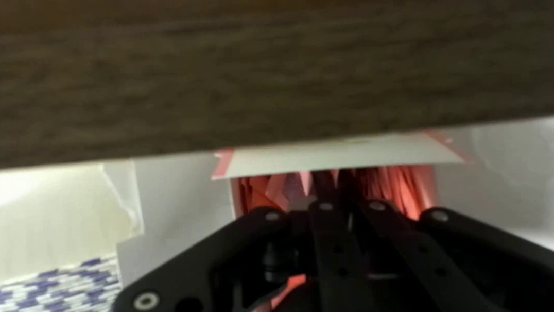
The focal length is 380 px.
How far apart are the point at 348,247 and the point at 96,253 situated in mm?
72

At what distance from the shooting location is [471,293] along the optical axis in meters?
0.081

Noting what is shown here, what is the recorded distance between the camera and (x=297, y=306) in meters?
0.087

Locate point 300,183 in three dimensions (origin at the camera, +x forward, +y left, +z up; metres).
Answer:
(0.154, -0.010, -0.011)

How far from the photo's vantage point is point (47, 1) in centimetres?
5.4

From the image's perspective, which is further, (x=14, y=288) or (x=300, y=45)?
(x=14, y=288)

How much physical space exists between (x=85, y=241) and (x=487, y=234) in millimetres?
118

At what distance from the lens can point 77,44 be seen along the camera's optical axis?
0.180ft

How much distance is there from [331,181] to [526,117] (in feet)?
0.299

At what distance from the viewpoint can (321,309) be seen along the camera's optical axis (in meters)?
0.078

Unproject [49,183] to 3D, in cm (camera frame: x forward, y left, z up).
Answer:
(12.5, 7.7, -0.9)

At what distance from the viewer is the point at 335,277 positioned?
0.087m

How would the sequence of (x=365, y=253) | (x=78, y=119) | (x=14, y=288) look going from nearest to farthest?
(x=78, y=119) → (x=14, y=288) → (x=365, y=253)

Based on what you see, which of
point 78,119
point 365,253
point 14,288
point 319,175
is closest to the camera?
point 78,119

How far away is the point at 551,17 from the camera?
0.062 metres

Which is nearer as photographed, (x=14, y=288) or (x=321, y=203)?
(x=14, y=288)

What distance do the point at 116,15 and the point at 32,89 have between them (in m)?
0.017

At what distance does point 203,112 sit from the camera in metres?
0.057

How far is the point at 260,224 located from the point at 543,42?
8.1 centimetres

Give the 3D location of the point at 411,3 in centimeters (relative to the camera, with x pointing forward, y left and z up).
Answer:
(6.0, -2.1, 2.4)

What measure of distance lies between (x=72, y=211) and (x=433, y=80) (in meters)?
0.110

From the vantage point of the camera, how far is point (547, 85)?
6.2 cm

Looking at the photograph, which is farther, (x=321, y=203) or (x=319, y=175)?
(x=319, y=175)
